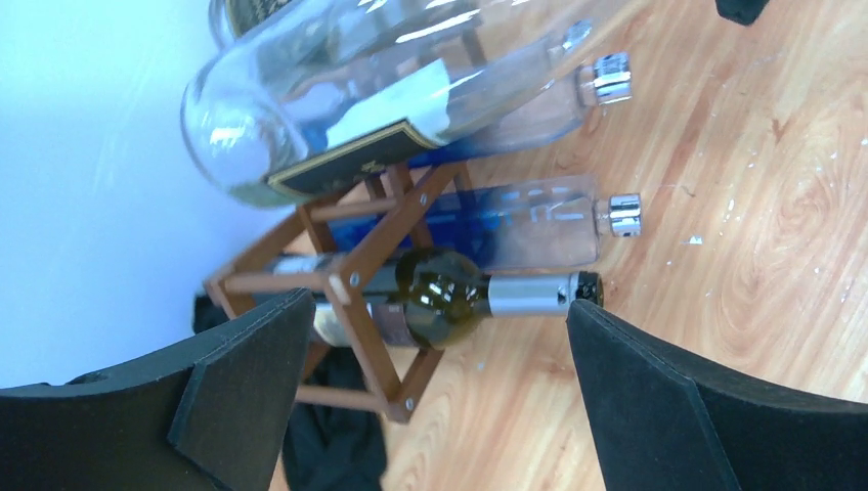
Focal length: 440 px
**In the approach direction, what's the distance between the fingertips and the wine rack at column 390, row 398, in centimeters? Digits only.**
3.4

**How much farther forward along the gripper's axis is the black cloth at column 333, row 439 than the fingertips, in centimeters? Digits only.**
6.1

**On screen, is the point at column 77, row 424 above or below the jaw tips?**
below

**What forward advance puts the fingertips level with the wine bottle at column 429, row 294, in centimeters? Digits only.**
8.6

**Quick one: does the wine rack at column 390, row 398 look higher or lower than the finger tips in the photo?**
lower

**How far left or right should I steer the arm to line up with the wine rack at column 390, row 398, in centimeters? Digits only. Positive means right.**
-3.5

